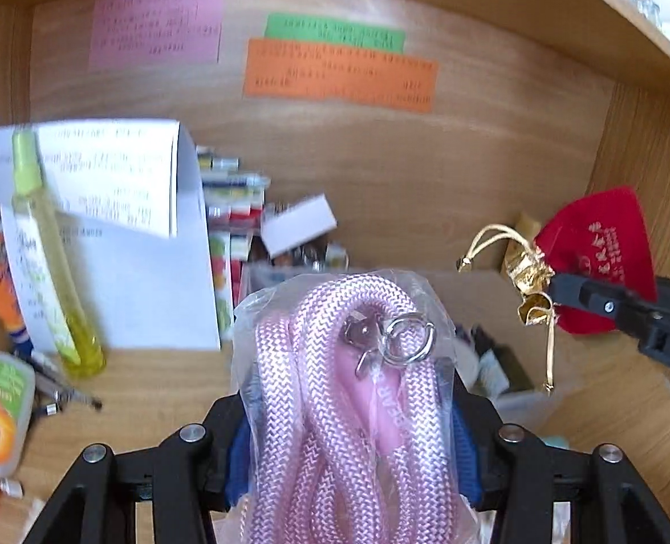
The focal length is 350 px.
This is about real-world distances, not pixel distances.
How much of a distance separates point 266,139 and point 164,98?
12.2cm

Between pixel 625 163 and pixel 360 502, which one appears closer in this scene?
pixel 360 502

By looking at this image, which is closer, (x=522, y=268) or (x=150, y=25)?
(x=522, y=268)

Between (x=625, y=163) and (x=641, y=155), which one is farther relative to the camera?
(x=625, y=163)

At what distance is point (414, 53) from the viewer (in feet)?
1.063

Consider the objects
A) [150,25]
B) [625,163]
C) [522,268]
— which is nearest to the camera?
[522,268]

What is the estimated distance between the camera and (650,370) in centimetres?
32.1

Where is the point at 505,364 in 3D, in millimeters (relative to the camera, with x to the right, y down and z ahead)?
(149, 81, 275)

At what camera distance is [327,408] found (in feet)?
0.318

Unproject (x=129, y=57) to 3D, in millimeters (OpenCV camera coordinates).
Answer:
(-213, -219, 264)

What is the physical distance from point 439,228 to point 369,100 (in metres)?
0.196

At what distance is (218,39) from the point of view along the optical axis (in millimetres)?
280

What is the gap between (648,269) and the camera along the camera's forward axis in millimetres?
134

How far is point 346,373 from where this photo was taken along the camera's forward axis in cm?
10.5

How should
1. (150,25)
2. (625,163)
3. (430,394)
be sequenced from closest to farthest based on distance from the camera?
(430,394) → (150,25) → (625,163)

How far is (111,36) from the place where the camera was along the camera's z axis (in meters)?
0.244

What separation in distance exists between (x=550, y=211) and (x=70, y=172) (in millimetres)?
598

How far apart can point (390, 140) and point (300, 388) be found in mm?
343

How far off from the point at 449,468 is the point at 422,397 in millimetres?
22

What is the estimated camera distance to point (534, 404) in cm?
21.2

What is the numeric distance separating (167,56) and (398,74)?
0.808ft

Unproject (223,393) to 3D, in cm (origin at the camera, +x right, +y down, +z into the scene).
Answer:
(-9.5, 10.1, 27.4)

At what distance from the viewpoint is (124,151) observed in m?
0.174
